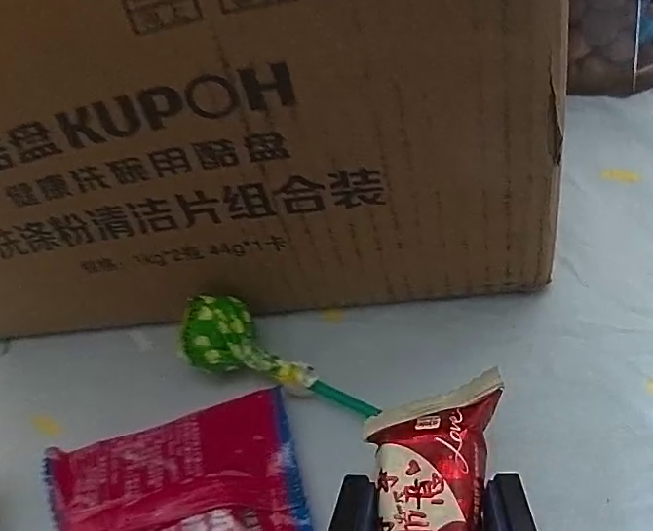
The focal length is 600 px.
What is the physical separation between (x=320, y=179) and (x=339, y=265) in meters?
0.034

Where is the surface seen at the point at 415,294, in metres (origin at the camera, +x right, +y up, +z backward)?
(0.028, -0.009, -0.188)

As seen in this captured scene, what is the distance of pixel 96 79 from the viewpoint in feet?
0.442

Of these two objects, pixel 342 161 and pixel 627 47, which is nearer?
pixel 342 161

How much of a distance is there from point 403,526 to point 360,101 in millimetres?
92

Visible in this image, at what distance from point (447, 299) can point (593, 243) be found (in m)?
0.056

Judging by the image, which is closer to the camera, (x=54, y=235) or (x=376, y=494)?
(x=376, y=494)

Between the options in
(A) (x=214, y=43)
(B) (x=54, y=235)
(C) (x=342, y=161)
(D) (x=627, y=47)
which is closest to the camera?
(A) (x=214, y=43)

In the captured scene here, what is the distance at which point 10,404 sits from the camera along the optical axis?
0.207 m

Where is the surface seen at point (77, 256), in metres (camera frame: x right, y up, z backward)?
(-0.082, 0.004, -0.186)

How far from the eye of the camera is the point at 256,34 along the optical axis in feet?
0.408

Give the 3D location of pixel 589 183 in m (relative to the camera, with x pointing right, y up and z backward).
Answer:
(0.099, 0.033, -0.213)

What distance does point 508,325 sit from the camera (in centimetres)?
17.8

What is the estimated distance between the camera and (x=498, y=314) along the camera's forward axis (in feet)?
0.597

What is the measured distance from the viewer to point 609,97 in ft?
0.824

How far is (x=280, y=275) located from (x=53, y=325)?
3.98 inches

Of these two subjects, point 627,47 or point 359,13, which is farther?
point 627,47

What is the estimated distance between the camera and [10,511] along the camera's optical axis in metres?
0.173

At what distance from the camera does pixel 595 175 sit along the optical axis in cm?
21.6

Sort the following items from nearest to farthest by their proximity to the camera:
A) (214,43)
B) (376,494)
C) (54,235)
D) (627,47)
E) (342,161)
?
(376,494), (214,43), (342,161), (54,235), (627,47)

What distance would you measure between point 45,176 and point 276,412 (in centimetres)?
9.6

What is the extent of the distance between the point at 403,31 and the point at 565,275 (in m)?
0.105

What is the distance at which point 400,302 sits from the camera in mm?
194
